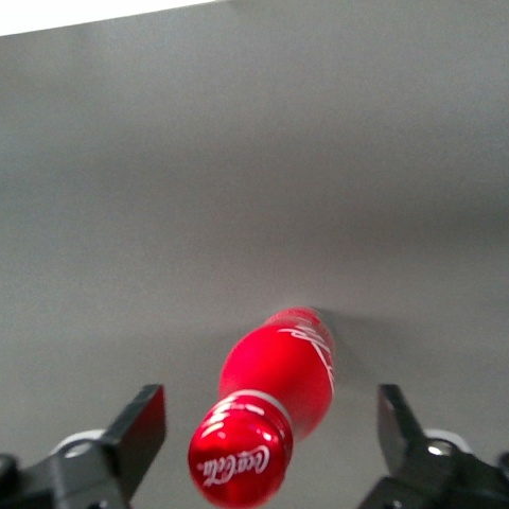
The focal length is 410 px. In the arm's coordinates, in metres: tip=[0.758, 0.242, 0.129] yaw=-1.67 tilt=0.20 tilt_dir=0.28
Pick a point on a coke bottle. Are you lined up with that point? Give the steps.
Coke bottle: pixel (275, 385)
Going straight down, the gripper lands at: (266, 395)
Gap right in the picture ≈ 0.006 m
Gap up in the picture ≈ 0.009 m
Picture right, in the arm's axes = (cos(yaw), sin(yaw)) = (cos(-1.67), sin(-1.67)) = (-0.099, -0.995)
Picture up, in the arm's axes = (-sin(yaw), cos(yaw)) = (0.995, -0.099)
Move = gap right * picture right + gap up * picture up = 0.006 * (-0.099, -0.995) + 0.009 * (0.995, -0.099) = (0.008, -0.007) m
Goal = tip + move = (0.758, 0.242) + (0.008, -0.007) = (0.766, 0.235) m
Length of the move = sqrt(0.008^2 + (-0.007)^2) = 0.011 m
Lined up (within 0.02 m)? 0.011 < 0.02, so yes
